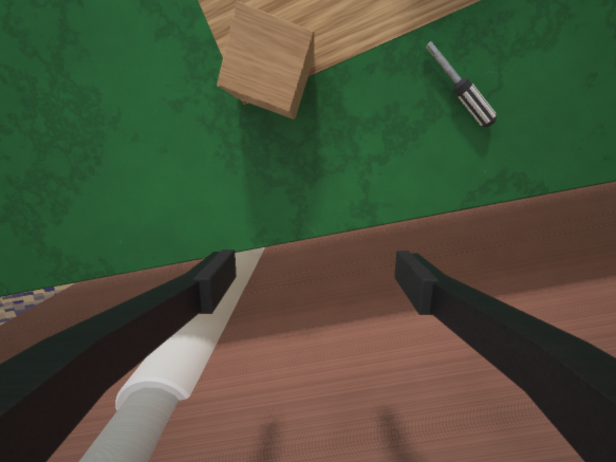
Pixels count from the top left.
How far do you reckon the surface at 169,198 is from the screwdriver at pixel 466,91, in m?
0.288 meters

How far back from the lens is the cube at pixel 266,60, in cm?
19.3 centimeters

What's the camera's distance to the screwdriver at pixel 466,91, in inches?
9.1 inches

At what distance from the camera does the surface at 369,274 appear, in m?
0.513 meters

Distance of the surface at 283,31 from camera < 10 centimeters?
no

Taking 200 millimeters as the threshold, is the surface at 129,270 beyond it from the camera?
yes

